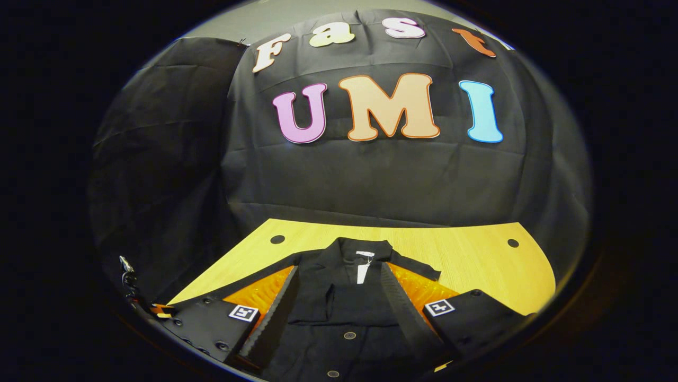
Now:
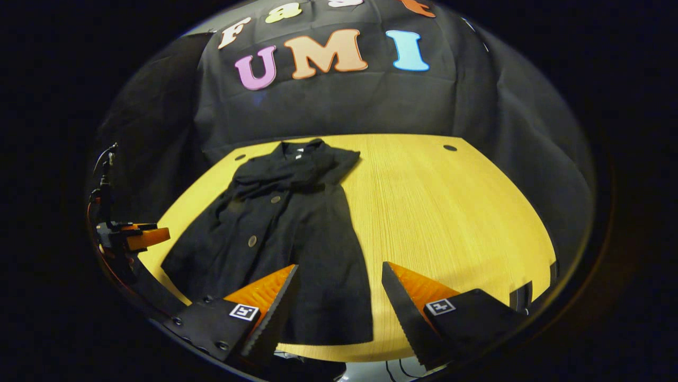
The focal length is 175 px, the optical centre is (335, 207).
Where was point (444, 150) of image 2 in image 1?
[509, 249]
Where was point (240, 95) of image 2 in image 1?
[278, 146]
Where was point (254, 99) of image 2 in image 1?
[295, 155]
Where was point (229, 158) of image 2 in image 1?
[262, 233]
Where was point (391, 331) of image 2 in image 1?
out of view
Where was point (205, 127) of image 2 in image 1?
[234, 176]
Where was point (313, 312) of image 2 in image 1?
out of view
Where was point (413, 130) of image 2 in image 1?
[476, 217]
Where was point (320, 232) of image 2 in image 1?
out of view
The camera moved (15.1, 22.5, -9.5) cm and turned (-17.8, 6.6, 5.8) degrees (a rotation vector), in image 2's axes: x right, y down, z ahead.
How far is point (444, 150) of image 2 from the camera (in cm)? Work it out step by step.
Match in image 1: (509, 249)
Lens distortion: too large to triangulate
Estimated depth ~ 49.5 cm
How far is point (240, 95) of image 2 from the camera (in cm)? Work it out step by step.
Match in image 1: (278, 146)
Lens distortion: too large to triangulate
Estimated depth ~ 71.5 cm
